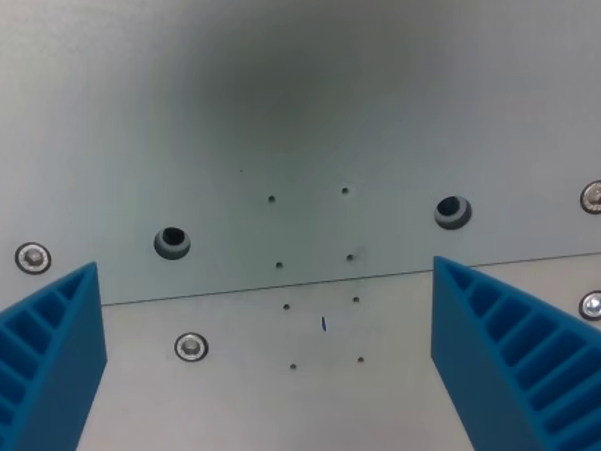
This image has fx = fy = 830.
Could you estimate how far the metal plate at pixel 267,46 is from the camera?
The estimated depth of the metal plate at pixel 267,46 from the camera is 43.8 cm.

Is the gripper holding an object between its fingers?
No, there is nothing held between the fingers.

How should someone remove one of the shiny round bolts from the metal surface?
Unscrew it with a fitting tool.

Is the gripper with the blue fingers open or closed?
The gripper is open, with its fingers wide apart.

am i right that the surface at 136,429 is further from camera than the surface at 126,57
Yes

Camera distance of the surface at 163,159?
The distance between the lens and the surface at 163,159 is 46.1 cm.

